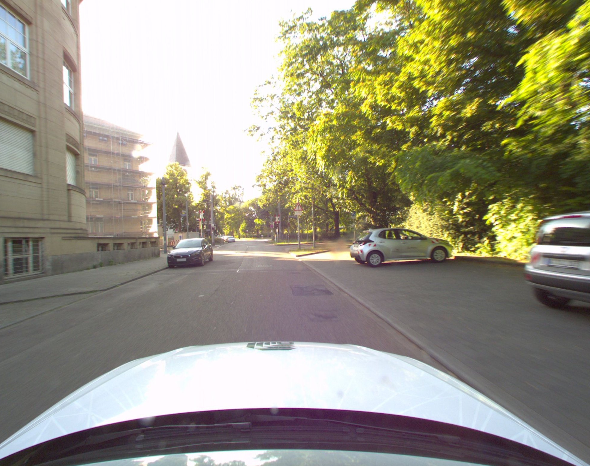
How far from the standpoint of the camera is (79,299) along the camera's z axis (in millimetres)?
7242

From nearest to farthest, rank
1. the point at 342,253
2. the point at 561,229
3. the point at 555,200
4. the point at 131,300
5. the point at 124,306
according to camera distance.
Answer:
the point at 561,229 < the point at 124,306 < the point at 131,300 < the point at 555,200 < the point at 342,253

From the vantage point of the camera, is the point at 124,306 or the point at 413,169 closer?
the point at 124,306

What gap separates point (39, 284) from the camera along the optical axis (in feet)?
29.9

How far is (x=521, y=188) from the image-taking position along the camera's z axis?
34.0ft

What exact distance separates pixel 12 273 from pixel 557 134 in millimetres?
17182

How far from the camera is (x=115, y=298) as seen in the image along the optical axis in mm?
7077

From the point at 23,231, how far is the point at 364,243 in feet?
41.6

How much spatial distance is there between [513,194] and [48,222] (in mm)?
16427

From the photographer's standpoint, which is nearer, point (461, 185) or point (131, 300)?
point (131, 300)

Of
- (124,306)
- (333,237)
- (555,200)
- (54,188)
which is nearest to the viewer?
(124,306)

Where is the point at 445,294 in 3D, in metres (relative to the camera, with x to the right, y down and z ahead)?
(3.14, 1.30, 6.53)

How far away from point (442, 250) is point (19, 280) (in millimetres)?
15668

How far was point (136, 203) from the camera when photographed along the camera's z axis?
1417 inches

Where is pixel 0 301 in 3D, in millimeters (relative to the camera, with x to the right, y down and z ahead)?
(-7529, 1720, 6698)

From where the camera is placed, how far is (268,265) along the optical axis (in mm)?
14133

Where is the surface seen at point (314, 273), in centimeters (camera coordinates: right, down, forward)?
(65, 150, 1102)

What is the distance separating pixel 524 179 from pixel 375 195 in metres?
16.9

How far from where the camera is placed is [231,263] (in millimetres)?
14954

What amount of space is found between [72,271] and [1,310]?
650 cm

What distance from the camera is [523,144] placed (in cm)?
880

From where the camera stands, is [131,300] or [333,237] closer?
[131,300]

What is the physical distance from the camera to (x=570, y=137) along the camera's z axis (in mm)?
7974
